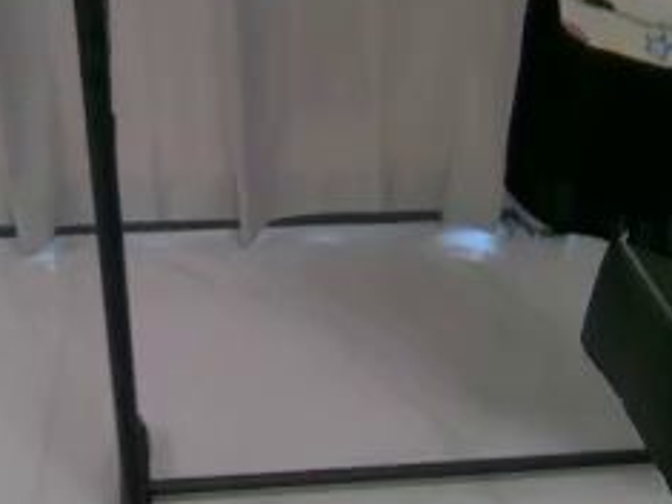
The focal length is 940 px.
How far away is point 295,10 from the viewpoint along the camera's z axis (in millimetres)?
1582

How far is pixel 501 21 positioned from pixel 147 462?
91.9 centimetres

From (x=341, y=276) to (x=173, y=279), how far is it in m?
0.288

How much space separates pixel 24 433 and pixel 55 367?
0.513ft

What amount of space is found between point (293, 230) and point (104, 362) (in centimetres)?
52.1

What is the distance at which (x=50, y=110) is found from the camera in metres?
1.582

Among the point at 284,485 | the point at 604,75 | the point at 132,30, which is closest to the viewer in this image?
the point at 604,75

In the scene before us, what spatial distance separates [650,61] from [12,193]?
109.7 centimetres

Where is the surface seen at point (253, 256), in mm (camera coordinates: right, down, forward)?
(-150, 8, 1663)

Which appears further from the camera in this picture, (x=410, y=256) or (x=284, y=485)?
(x=410, y=256)

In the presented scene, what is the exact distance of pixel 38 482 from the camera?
1.114m

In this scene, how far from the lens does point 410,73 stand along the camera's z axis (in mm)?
1686

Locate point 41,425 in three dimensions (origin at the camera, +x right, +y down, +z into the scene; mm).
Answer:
(-398, 235, 1211)

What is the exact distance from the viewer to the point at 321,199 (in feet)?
5.820

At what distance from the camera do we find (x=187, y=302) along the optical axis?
4.995ft

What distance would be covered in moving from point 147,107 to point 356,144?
38.5 centimetres

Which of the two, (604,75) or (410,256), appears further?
(410,256)

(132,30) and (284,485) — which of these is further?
(132,30)

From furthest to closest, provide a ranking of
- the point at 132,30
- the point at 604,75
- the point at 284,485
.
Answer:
1. the point at 132,30
2. the point at 284,485
3. the point at 604,75

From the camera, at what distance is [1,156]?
1557 mm

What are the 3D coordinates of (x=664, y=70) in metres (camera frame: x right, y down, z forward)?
(0.288, -0.161, 0.906)

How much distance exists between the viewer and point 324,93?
1.671 metres

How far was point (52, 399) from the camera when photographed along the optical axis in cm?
126.5
